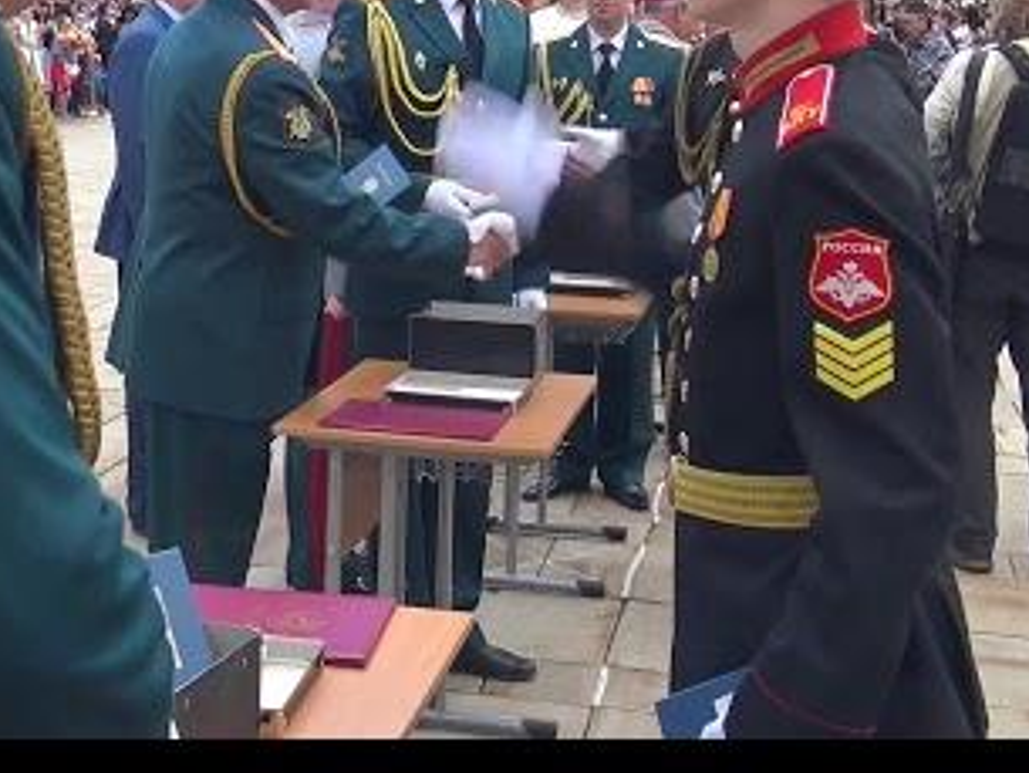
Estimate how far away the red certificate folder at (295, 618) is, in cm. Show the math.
Opposite edges: (193, 591), (399, 609)
True size ≈ 30.0 cm
Apparent size = √((399 - 193)² + (609 - 591)²) = 207 px
Focal length ≈ 1770 px
Distance = focal length × true size / apparent size = 1770 × 30.0 / 207 = 256.5 cm
